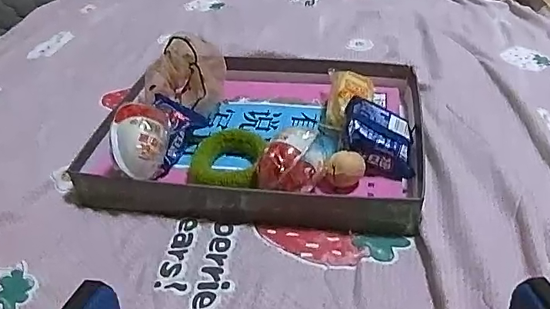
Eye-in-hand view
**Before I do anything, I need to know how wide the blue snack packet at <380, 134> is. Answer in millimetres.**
62 millimetres

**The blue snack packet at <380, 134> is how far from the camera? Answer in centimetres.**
41 centimetres

